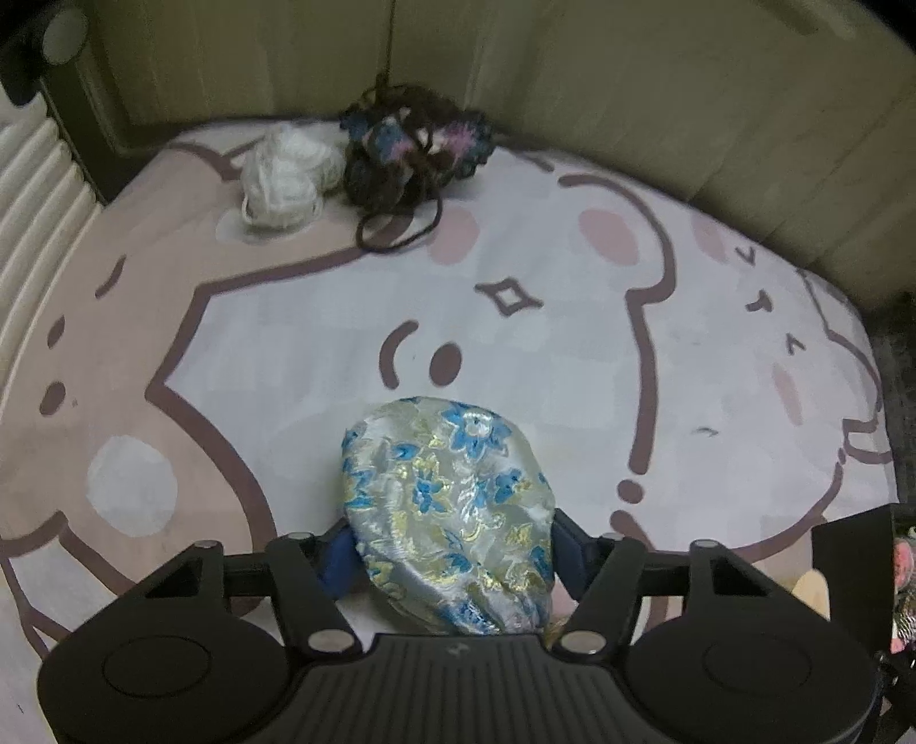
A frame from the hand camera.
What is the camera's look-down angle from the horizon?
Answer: Around 64 degrees.
